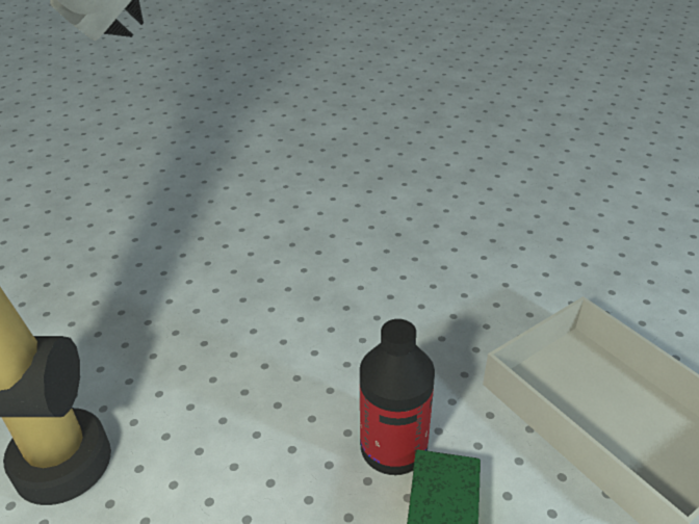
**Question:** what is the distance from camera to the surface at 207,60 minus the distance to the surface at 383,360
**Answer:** 84.7 cm

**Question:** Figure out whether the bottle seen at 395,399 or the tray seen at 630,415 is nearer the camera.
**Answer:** the bottle

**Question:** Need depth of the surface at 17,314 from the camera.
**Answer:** 51.4 cm

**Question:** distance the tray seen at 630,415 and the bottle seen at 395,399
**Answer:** 27.6 cm

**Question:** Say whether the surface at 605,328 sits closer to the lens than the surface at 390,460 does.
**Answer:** no

